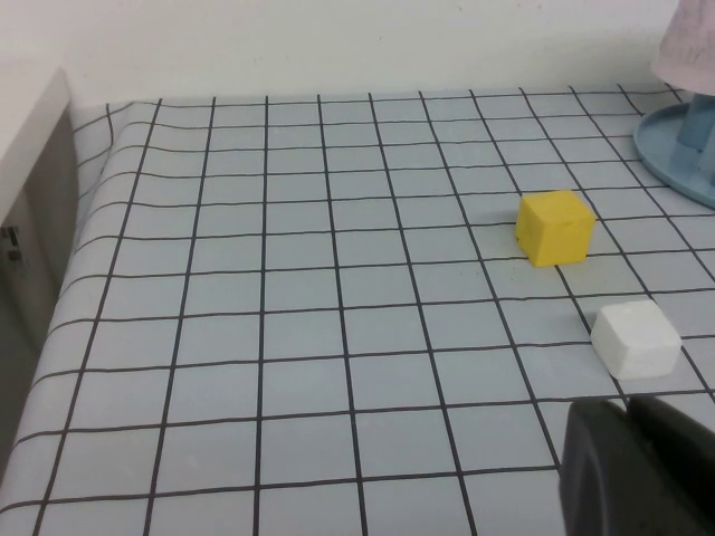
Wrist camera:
The distance between the lens and the spot at x=444, y=105 is 684 millimeters.
From the spot at x=572, y=514 to the spot at x=150, y=120 it is 620 millimeters.
The spot at x=583, y=393 lies at a distance from the spot at x=444, y=105 of about 384 millimeters.
Straight-line distance, the spot at x=673, y=517 to the spot at x=432, y=487: 271 millimeters.
Measured from the camera, the spot at x=572, y=514 is 109 millimeters away.
Of the spot at x=236, y=213 and the spot at x=432, y=487, nearest the camera position is the spot at x=432, y=487.
